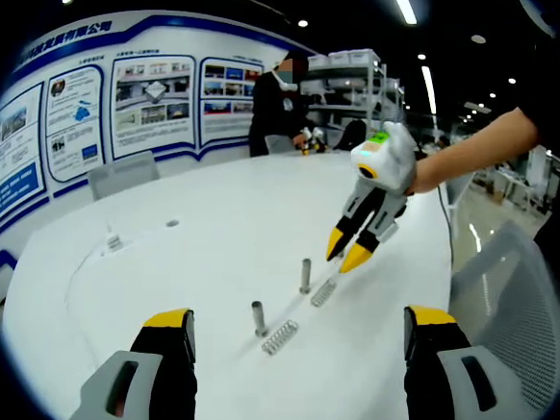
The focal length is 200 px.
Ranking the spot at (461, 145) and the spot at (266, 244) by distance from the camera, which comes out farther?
The spot at (266, 244).
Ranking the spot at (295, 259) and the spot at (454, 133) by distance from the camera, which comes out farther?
The spot at (454, 133).
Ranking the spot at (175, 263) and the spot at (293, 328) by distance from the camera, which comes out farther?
The spot at (175, 263).
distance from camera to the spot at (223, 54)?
Roughly 75.1 in.
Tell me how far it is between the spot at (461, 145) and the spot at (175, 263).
Roughly 20.8 in.
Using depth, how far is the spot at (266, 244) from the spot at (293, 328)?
Roughly 8.0 in.
